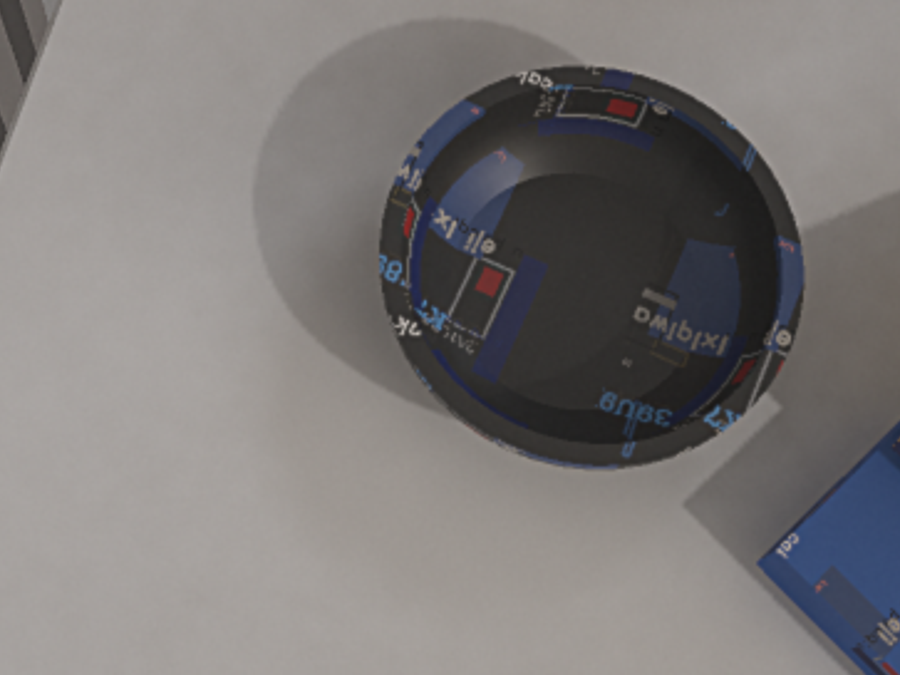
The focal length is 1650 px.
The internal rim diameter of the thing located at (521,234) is 86 mm.
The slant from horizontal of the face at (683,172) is 50°.
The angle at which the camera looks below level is 72°.
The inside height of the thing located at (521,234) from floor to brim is 22 mm.
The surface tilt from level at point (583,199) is 0°.
